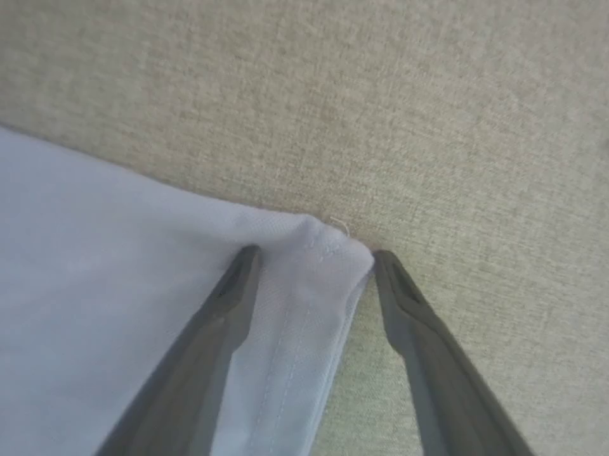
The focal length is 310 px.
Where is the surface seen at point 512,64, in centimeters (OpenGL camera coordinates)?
(6.6, 5.2, -9.7)

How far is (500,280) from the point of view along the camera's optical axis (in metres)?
0.111

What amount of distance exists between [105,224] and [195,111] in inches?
1.49

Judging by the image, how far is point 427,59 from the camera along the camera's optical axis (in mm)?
92

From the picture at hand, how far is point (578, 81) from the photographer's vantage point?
0.340ft

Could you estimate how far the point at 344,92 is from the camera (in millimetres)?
88

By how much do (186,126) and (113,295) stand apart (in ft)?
0.166

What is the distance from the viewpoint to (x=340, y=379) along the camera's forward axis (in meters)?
0.106

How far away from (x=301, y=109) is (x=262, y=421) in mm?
98

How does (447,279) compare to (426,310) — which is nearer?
(426,310)

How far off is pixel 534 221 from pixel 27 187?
0.506 feet

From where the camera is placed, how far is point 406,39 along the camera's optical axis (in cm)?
8.9

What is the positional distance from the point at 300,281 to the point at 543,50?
109 millimetres

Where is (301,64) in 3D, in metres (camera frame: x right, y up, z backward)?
(-0.001, 0.044, -0.084)

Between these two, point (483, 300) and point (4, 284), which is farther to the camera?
point (483, 300)

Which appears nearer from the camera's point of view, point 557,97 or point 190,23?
point 190,23

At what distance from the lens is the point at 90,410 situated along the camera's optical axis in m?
0.092

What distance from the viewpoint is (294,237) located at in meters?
0.093

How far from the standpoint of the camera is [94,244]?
82mm

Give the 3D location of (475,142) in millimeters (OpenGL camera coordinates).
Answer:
(55, 27, -99)

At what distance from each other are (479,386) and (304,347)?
0.171 ft
